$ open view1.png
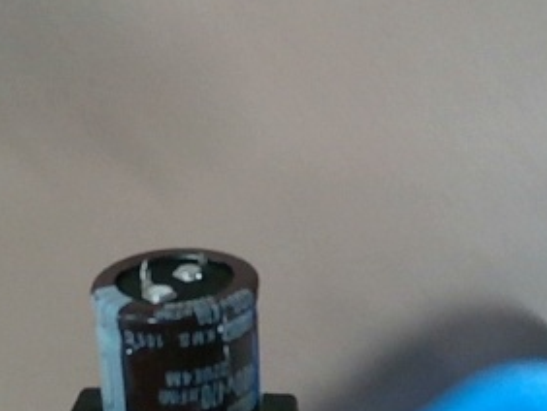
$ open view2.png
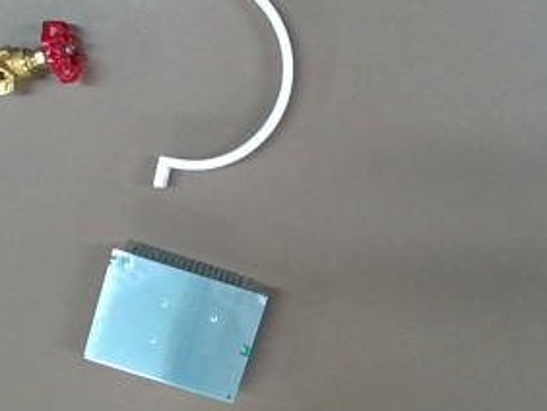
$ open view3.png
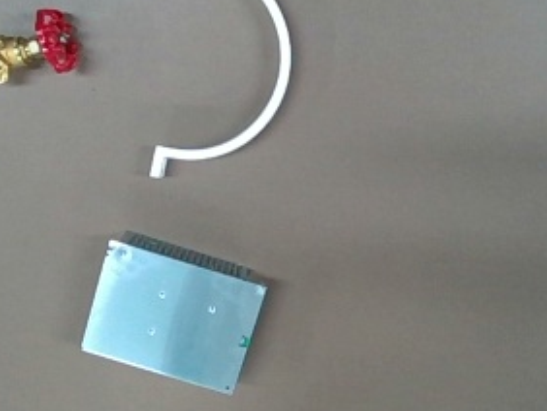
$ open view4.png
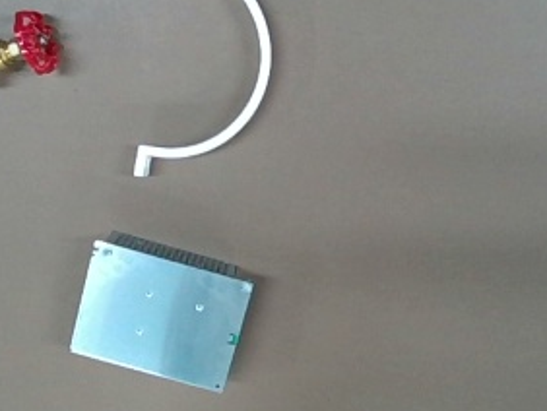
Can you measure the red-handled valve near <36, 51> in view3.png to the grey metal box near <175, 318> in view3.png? About 23.9 cm.
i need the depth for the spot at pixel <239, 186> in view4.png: Close to 61.7 cm.
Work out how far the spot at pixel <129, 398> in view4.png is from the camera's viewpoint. 65.6 cm or so.
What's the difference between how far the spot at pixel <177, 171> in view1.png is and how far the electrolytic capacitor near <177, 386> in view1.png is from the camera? The gap is 14.8 cm.
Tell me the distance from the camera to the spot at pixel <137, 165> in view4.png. The camera is 59.0 cm from the spot at pixel <137, 165> in view4.png.
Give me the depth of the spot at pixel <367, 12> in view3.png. 59.0 cm from the camera.
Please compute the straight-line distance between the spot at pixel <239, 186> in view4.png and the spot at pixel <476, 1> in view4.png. My estimate is 23.7 cm.
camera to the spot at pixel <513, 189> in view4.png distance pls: Looks like 61.9 cm.
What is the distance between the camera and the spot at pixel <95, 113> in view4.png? Depth: 60.3 cm.
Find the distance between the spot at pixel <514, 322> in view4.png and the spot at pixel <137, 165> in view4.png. Approximately 33.9 cm.
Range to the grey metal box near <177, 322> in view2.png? 61.1 cm.
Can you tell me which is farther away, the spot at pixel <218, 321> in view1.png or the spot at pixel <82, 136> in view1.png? The farther one is the spot at pixel <82, 136> in view1.png.
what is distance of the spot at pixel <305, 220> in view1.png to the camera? Its depth is about 27.8 cm.
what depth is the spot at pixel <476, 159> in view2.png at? I'd estimate 62.1 cm.
